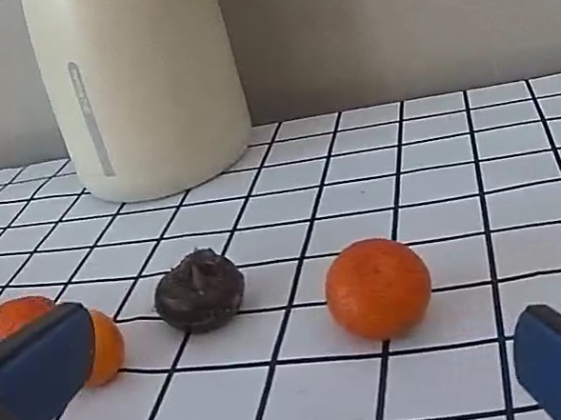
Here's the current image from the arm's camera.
Keeping the dark brown fruit @ (200, 294) visible while masking the orange @ (374, 281), from which side of the image should a card slide in: left or right? Answer: right
If this shot were displayed mirrored, like a selfie preview, is the cream thermos jug @ (126, 28) on the right or left of the orange @ (374, 281)? Answer: right
Should the camera swing left or right to carry the cream thermos jug @ (126, 28) away from the centre of the view? Answer: right
Treating the image as a 2D array with row 0 at the bottom, is the orange @ (374, 281) in a higher-numbered row than the cream thermos jug @ (126, 28)? Answer: no
Assuming the cream thermos jug @ (126, 28) and the orange @ (374, 281) were identical in real size, which would cover more pixels, the orange @ (374, 281) or the cream thermos jug @ (126, 28)? Answer: the orange
